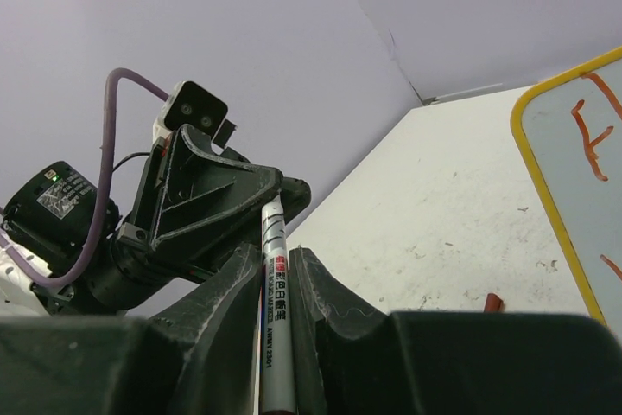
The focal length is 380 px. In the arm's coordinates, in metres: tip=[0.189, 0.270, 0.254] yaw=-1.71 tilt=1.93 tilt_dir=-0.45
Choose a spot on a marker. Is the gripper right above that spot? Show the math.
Marker: at (276, 354)
Where the gripper would land: (275, 252)
Offset right in the image ≈ 0.004 m
Offset up in the image ≈ -0.058 m
Image right, in the arm's axes = (cos(yaw), sin(yaw)) = (cos(-1.71), sin(-1.71)) = (-0.139, -0.990)
Image up, in the arm's axes = (-sin(yaw), cos(yaw)) = (0.990, -0.139)
Move = offset right · image right + offset up · image up = 0.004 · (-0.139, -0.990) + (-0.058) · (0.990, -0.139) = (-0.058, 0.004) m
New position = tip + move = (0.189, 0.270) + (-0.058, 0.004) = (0.131, 0.274) m
Length of the move = √((-0.058)² + 0.004²) = 0.058 m
Lined up (within 0.02 m)? 0.058 ≥ 0.02, so no
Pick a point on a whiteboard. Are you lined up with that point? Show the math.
Whiteboard: at (582, 114)
Where the gripper would land: (275, 252)
Offset right in the image ≈ 0.156 m
Offset up in the image ≈ 0.073 m
Image right, in the arm's axes = (cos(yaw), sin(yaw)) = (cos(-1.71), sin(-1.71)) = (-0.139, -0.990)
Image up, in the arm's axes = (-sin(yaw), cos(yaw)) = (0.990, -0.139)
Move = offset right · image right + offset up · image up = 0.156 · (-0.139, -0.990) + 0.073 · (0.990, -0.139) = (0.051, -0.165) m
New position = tip + move = (0.189, 0.270) + (0.051, -0.165) = (0.240, 0.105) m
Length of the move = √(0.051² + (-0.165)²) = 0.173 m
Lined up (within 0.02 m)? 0.173 ≥ 0.02, so no
